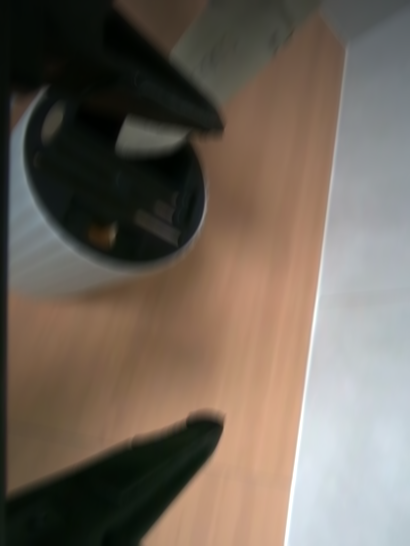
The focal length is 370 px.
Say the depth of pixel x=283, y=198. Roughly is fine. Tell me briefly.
Pixel x=283, y=198 sits about 28 inches away.
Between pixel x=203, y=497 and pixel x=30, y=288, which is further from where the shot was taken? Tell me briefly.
I think pixel x=203, y=497.
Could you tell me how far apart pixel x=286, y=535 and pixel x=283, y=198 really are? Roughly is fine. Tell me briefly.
About 23 inches.
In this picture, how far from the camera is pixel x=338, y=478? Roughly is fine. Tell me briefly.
Estimated at 23 inches.
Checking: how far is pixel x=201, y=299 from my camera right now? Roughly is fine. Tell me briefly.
Roughly 22 inches.
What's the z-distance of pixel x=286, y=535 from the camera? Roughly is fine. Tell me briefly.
Estimated at 24 inches.
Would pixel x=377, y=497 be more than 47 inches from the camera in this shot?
No
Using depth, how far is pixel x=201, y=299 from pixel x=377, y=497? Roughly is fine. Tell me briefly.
15 inches
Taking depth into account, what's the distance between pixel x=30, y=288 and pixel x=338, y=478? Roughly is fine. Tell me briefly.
Approximately 21 inches.
